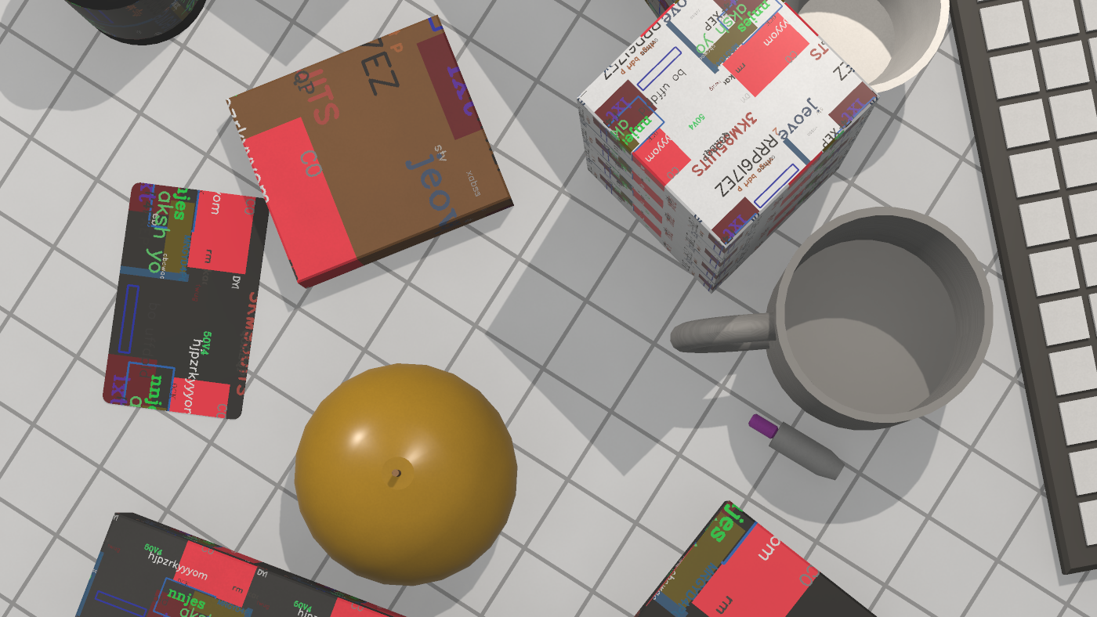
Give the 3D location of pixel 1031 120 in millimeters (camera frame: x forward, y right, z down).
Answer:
(1101, 182, -71)

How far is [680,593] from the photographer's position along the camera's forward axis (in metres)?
1.046

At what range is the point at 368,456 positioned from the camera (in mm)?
1042

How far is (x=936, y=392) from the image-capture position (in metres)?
1.082

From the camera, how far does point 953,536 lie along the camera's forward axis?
3.635 ft

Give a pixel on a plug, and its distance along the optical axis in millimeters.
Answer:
(799, 448), 1101 millimeters

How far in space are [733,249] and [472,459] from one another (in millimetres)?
139

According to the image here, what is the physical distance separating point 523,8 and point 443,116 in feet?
0.202

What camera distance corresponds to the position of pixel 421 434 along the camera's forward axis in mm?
1043

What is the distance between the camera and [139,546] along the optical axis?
1.078m

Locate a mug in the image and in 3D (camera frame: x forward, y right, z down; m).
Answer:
[867,320], at (1.110, 0.121, 0.005)

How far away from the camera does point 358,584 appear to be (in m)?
1.114

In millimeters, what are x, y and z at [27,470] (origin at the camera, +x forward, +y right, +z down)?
(1121, -200, 62)

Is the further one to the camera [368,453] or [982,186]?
[982,186]

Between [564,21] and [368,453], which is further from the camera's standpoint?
[564,21]

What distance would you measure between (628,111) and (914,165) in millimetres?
224

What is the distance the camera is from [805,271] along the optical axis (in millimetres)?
1113

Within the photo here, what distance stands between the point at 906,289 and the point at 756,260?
5.8cm
